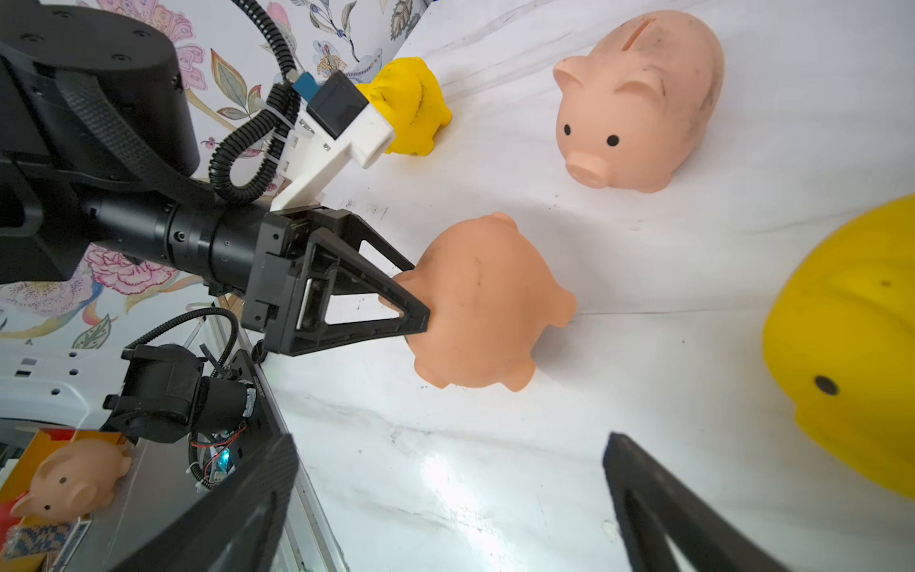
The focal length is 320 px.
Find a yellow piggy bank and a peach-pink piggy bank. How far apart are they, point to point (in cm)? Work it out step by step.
Yellow piggy bank: pixel (401, 92), depth ~ 38.9 cm
Peach-pink piggy bank: pixel (484, 282), depth ~ 18.9 cm
Difference in the image plane ~ 22.4 cm
Depth difference = 38.9 - 18.9 = 20.0 cm
Distance = sqrt(difference in the image plane**2 + depth difference**2) = sqrt(22.4**2 + 20.0**2) = 30.0 cm
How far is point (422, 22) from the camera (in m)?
0.643
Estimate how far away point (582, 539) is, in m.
0.205
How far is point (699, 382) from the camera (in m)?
0.204
